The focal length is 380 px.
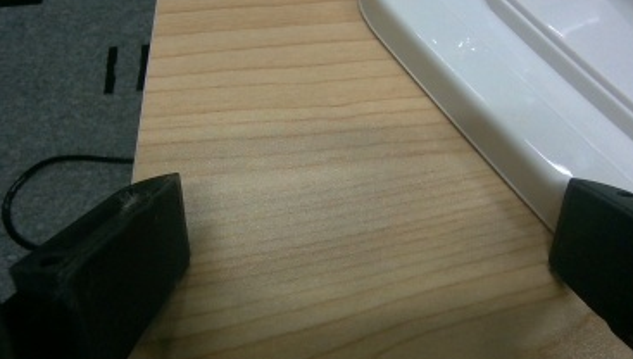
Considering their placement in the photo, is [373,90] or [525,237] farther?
[373,90]

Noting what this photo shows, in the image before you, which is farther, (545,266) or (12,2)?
(12,2)

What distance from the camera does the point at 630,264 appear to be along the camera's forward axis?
63 millimetres

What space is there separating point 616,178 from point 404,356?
2.62 inches

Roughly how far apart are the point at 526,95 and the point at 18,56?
111.5 cm

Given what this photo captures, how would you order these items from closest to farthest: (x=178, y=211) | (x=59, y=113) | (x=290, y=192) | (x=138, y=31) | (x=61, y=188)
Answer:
(x=178, y=211) < (x=290, y=192) < (x=61, y=188) < (x=59, y=113) < (x=138, y=31)

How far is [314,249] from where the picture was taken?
0.329 feet

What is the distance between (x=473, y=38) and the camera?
0.11 meters

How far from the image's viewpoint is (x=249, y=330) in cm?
9.3

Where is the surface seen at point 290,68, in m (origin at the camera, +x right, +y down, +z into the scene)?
(-0.008, -0.037, 0.125)

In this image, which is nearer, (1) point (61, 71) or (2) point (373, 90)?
(2) point (373, 90)

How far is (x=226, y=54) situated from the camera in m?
0.13

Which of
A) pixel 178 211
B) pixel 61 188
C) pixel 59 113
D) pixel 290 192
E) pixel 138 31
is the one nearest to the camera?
pixel 178 211

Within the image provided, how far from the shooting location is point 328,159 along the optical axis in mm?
111

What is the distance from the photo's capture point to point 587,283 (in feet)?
0.24

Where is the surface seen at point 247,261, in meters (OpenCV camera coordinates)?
(-0.018, 0.022, 0.100)

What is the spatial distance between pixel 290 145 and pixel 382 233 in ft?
0.12

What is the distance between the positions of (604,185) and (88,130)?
0.91 meters

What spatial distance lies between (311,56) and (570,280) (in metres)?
0.10

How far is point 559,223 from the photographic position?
8.1 cm

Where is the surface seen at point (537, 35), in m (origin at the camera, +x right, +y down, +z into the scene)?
(0.072, -0.047, 0.118)

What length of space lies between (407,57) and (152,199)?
0.09 meters

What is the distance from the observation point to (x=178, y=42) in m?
0.13
